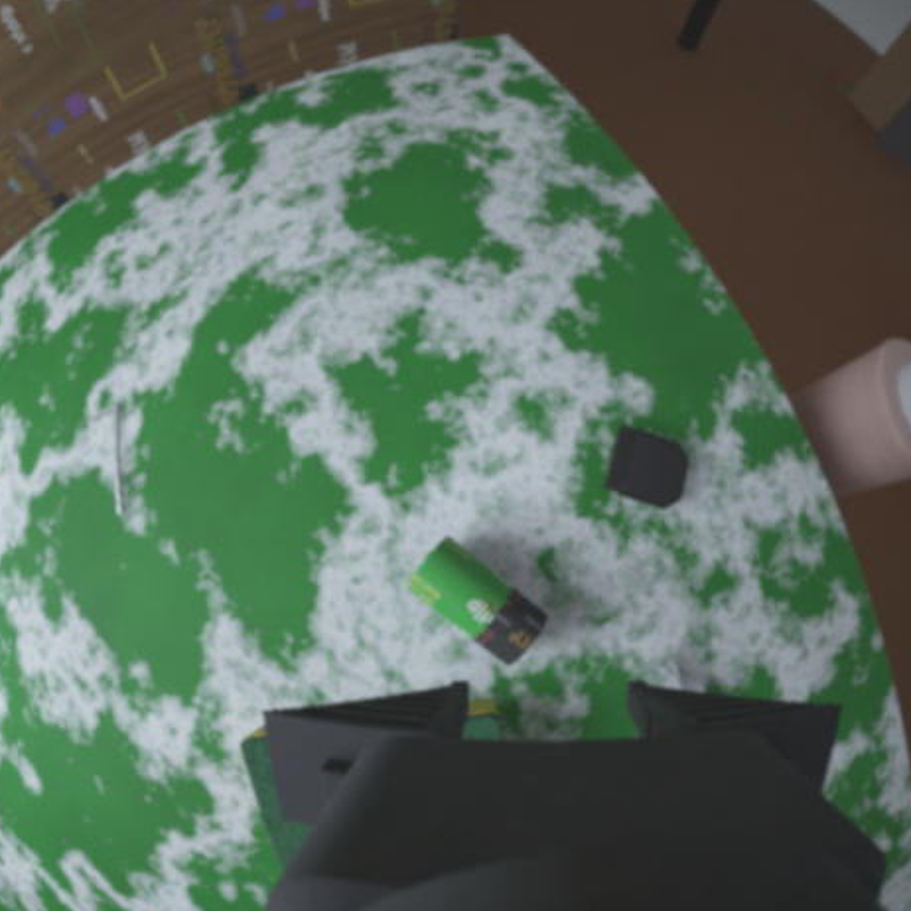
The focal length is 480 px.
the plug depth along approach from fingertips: 6.8 centimeters
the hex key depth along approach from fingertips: 4.4 centimeters
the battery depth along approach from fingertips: 3.5 centimeters
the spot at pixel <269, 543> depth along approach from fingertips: 5.3 centimeters
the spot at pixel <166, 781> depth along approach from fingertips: 2.9 centimeters
